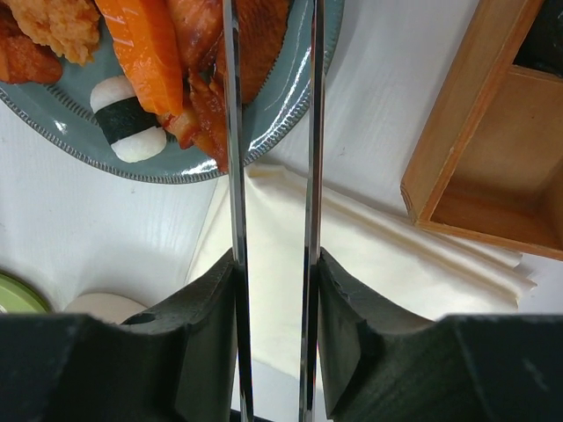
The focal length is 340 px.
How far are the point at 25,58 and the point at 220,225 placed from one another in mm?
147

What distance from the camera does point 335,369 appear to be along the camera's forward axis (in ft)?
0.26

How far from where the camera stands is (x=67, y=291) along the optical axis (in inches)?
13.37

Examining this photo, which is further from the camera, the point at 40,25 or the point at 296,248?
the point at 296,248

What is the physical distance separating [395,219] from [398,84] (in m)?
0.09

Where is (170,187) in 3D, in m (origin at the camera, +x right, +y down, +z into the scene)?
(-0.083, -0.018, 0.257)

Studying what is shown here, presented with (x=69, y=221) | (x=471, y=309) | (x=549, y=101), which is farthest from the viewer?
(x=69, y=221)

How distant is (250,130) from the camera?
0.677 ft

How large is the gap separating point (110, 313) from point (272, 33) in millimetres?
272

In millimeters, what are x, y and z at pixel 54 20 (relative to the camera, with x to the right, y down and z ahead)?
(-109, -92, 163)

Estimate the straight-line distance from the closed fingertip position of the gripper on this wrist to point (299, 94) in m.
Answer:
0.09

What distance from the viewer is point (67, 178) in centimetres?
26.5

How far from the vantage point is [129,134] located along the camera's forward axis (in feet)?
0.63

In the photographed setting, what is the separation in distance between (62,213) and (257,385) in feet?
0.89

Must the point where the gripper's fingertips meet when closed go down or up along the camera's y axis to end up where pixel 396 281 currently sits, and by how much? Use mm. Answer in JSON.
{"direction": "down", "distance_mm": 34}

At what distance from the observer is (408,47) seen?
0.19 metres

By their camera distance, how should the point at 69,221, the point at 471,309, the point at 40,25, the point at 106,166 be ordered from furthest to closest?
the point at 69,221, the point at 471,309, the point at 106,166, the point at 40,25

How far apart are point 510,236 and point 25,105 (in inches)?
11.92

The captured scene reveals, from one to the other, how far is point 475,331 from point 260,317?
28.4 centimetres

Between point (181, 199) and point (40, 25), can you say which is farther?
point (181, 199)

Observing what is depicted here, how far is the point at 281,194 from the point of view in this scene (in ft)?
0.74

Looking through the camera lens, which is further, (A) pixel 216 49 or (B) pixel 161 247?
(B) pixel 161 247

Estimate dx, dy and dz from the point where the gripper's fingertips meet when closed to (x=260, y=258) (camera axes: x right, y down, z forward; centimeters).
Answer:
(-1.4, 1.8, 11.3)

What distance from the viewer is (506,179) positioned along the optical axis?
0.22 metres

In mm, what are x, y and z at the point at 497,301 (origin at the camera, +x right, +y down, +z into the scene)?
(156, 65, 246)

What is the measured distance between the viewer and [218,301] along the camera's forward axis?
0.09m

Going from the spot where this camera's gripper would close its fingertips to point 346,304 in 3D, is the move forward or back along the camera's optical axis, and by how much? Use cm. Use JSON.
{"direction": "back", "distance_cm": 6.7}
